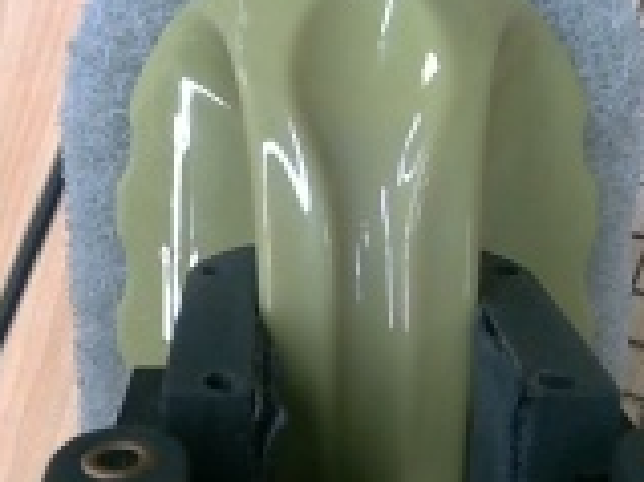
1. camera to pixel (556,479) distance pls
7.8 centimeters.
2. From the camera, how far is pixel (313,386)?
8.7 centimeters.
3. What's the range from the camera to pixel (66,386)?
30.7 centimeters.
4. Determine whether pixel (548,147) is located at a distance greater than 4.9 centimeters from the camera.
Yes.
